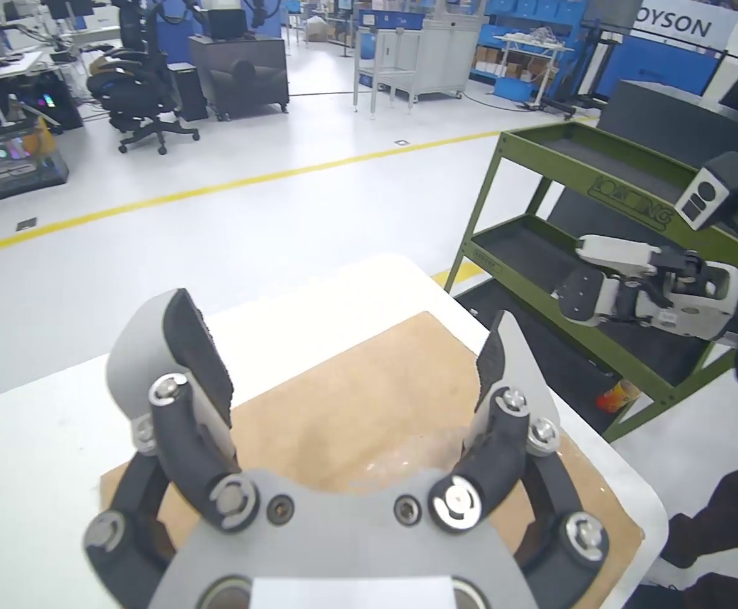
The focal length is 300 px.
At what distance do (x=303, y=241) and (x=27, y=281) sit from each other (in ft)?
4.39

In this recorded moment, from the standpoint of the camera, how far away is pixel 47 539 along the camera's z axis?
0.876 feet

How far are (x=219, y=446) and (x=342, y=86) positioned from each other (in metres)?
4.79

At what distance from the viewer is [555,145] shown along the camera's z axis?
0.85 metres

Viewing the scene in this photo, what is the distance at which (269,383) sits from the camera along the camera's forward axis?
1.379ft

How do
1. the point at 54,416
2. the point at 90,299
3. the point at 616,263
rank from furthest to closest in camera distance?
the point at 90,299
the point at 54,416
the point at 616,263

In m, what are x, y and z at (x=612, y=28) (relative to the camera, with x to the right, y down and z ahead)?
(2.899, -3.243, 3.248)

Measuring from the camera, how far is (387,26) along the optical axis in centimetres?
273.6

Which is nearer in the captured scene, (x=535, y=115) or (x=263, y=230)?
(x=263, y=230)

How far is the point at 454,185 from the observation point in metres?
2.23

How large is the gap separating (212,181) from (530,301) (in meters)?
2.06

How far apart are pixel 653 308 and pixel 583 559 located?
0.828 ft

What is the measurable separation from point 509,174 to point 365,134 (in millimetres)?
1336

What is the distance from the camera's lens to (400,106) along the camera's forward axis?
11.443ft

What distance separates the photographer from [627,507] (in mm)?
356

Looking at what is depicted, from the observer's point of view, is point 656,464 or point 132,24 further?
point 132,24

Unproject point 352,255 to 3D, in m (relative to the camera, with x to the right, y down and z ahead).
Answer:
(-0.086, -0.257, 1.569)

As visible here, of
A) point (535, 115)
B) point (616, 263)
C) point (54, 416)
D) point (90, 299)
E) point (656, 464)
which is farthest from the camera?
point (535, 115)

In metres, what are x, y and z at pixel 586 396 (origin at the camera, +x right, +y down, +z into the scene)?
(0.738, 0.313, 1.037)

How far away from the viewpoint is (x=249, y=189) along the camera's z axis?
1934 mm

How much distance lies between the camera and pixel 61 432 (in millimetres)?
340

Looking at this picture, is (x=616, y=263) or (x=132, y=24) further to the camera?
(x=132, y=24)

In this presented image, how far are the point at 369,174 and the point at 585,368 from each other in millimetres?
1830
